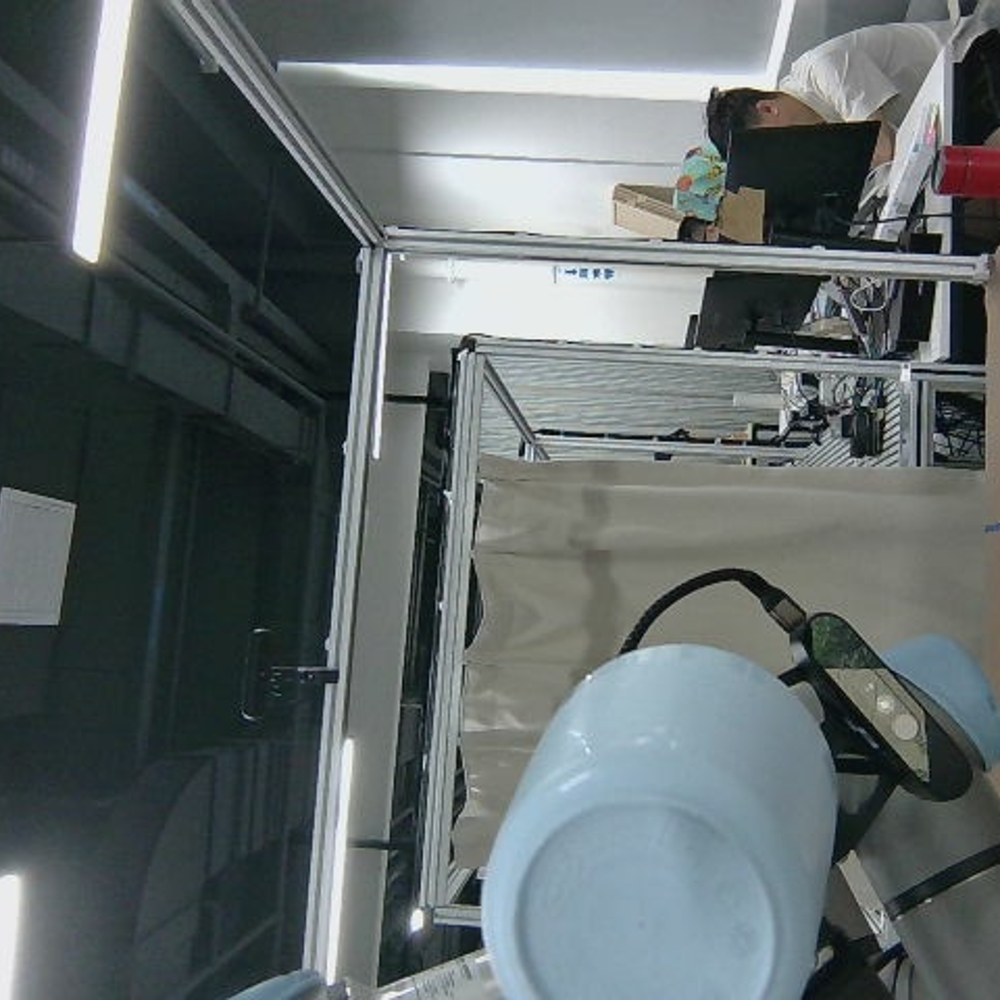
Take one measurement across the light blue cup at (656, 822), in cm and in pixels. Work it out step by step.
True span ≈ 11.6 cm
Edges: (505, 822), (834, 822)
Span in pixels = 834 − 505 = 329 px
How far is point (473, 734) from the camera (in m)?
1.95
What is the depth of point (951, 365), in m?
2.02
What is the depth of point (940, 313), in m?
2.04
